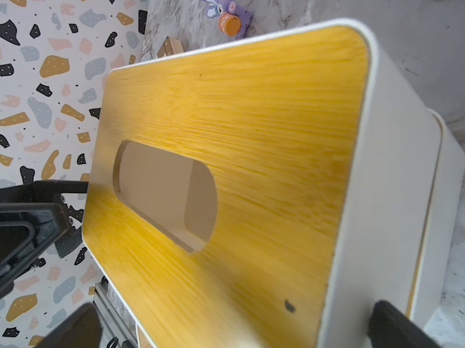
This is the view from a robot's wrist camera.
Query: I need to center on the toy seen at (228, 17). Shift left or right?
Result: left
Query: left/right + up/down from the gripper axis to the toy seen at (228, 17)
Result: left by 1.2 cm and up by 8.3 cm
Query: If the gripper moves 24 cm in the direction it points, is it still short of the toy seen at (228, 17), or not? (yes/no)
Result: yes
